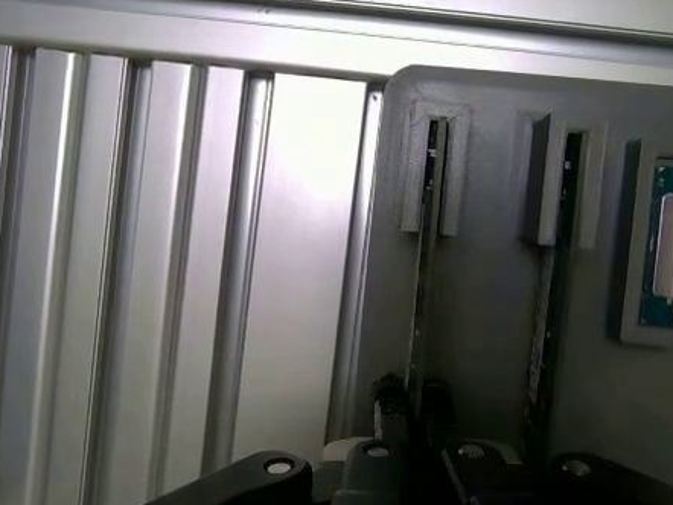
(1) Can you see the bench?
Solution: Yes.
(2) Estimate the real-world distance between the spot at 396,40 and the flat grey holder @ 483,355. Answer in inches. Answer "none" if you can't see it.
Solution: About 4 in.
(3) What's the camera depth reading for the spot at 611,0 in inches?
Solution: About 7 in.
